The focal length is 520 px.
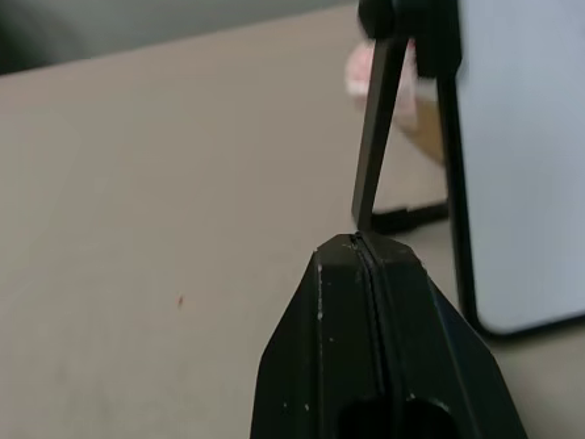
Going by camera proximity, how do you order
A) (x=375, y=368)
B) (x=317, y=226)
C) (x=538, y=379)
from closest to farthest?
(x=375, y=368) → (x=538, y=379) → (x=317, y=226)

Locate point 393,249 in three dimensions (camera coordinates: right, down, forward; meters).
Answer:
(0.017, 0.005, 0.085)

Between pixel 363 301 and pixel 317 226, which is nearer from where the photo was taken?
pixel 363 301

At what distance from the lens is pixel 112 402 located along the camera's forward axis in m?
0.177

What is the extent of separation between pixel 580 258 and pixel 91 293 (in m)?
0.192

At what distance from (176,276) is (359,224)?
83 millimetres

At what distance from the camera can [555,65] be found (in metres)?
0.137

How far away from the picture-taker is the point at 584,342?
0.529 feet

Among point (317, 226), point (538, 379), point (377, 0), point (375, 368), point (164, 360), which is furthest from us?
point (317, 226)

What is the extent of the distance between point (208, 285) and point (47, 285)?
0.264 feet

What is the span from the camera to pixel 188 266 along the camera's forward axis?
23.3 centimetres

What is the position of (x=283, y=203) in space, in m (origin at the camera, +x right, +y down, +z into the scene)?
(-0.005, -0.008, 0.258)

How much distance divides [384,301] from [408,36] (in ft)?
0.271

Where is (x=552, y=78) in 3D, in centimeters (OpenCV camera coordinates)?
(7.1, -3.8, 13.8)

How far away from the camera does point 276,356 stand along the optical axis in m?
0.069

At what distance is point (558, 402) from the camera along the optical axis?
14.7 cm

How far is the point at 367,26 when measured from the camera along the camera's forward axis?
0.128 m

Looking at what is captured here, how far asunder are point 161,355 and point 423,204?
125mm

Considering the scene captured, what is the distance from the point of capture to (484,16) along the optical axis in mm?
132

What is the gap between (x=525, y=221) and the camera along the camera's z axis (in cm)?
15.1

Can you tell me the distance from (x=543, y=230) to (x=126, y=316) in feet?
0.519

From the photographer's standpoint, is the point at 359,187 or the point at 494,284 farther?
the point at 359,187
